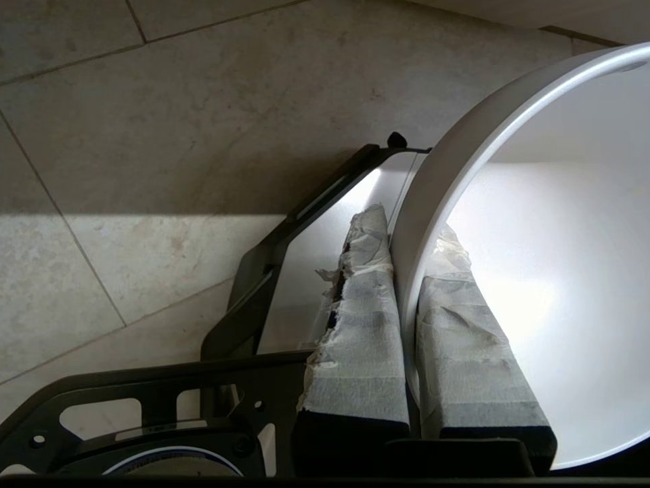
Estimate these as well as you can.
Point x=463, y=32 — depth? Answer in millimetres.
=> Close to 718 millimetres.
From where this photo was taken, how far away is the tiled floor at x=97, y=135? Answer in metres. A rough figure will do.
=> The tiled floor at x=97, y=135 sits about 0.58 metres away.
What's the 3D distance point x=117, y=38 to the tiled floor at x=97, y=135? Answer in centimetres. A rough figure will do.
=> Close to 12 centimetres.
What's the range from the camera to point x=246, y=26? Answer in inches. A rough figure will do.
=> Depth: 24 inches.
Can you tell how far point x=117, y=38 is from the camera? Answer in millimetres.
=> About 567 millimetres from the camera.
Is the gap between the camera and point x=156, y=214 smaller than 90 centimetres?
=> Yes
